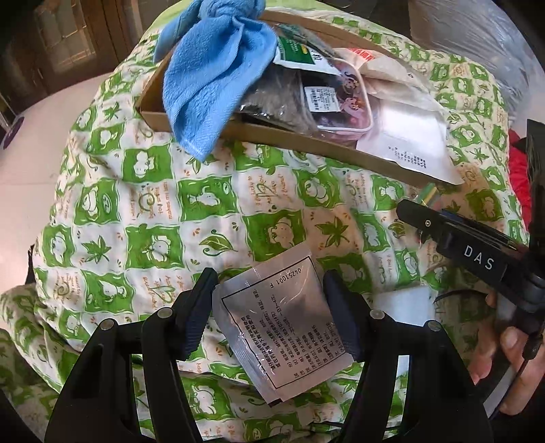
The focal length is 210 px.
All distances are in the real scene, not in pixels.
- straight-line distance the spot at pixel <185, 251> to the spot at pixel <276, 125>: 0.11m
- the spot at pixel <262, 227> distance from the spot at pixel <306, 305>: 0.07m
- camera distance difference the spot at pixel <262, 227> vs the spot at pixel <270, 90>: 0.03m
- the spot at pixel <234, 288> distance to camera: 0.11m
